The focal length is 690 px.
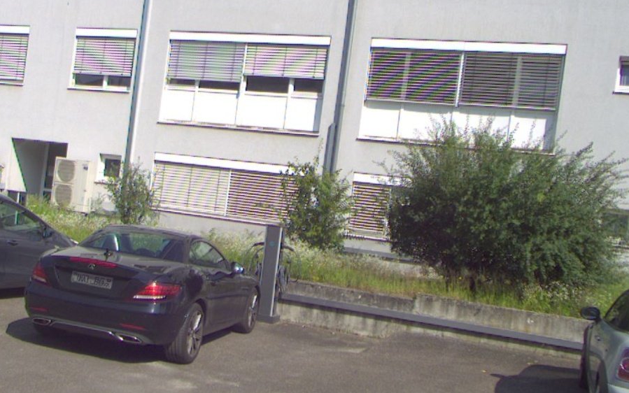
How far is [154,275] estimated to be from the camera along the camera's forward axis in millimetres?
6592

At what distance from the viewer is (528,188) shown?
11.4 metres

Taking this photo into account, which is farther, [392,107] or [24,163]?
[24,163]

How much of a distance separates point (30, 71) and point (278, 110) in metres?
7.35

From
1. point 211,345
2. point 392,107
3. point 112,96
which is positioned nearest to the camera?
point 211,345

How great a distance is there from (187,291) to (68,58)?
13.8 m

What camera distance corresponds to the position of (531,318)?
10.2 meters

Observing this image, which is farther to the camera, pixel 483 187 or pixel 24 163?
pixel 24 163

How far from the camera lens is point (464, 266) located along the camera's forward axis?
11093 mm

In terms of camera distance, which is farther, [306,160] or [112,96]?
[112,96]

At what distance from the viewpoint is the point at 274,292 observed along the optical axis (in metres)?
10.6

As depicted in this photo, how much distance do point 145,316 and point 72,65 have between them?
13894 millimetres

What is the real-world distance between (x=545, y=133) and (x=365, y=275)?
21.8 ft

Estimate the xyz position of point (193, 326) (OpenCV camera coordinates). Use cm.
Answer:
(-125, 129, 696)

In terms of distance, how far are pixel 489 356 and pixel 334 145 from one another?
7.93m

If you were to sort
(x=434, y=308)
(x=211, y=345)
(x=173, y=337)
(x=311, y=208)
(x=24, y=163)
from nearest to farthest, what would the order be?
(x=173, y=337)
(x=211, y=345)
(x=434, y=308)
(x=311, y=208)
(x=24, y=163)

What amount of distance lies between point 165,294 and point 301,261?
484cm

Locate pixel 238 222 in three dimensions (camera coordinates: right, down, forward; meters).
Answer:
(-1.91, 0.63, 17.10)

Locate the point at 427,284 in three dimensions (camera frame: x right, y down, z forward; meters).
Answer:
(1.74, 1.32, 11.01)

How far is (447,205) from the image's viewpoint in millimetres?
11356

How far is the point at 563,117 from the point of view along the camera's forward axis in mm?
15611

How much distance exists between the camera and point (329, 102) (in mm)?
16771

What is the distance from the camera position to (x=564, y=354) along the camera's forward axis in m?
10.1
